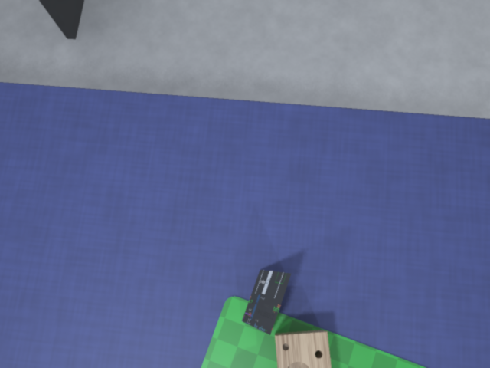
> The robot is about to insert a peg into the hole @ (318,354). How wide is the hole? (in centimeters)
0.7
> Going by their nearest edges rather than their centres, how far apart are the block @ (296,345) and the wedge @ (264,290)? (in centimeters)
0.4
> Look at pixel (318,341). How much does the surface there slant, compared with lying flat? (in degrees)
0
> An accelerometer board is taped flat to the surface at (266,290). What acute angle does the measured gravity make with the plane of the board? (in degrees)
22
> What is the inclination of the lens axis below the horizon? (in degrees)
74
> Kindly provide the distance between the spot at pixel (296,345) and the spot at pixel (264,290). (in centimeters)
6.0
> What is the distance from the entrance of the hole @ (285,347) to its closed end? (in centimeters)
0.9
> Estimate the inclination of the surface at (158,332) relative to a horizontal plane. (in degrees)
0
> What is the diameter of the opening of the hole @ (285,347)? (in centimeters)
0.6
